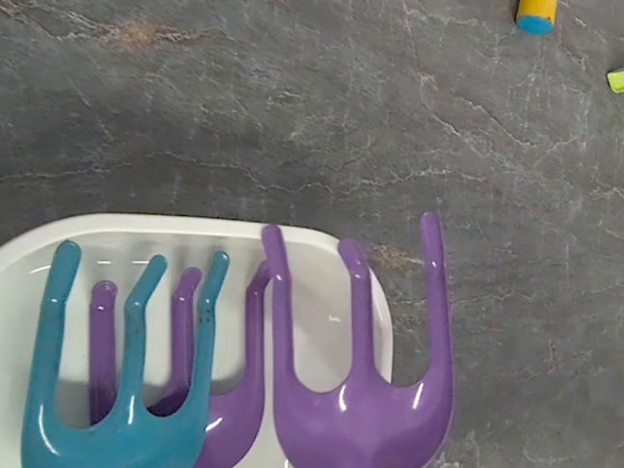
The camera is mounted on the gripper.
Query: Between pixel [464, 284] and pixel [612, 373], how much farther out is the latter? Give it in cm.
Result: 7.4 centimeters.
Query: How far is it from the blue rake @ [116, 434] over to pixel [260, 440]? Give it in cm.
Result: 7.0 centimeters.
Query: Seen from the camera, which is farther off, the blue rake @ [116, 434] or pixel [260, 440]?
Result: Pixel [260, 440].
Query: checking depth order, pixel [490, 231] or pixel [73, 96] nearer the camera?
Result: Pixel [73, 96].
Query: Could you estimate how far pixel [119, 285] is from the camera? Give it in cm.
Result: 30.1 centimeters.
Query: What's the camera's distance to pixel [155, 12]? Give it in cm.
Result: 31.0 centimeters.
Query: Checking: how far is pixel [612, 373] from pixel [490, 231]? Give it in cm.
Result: 17.2 centimeters.
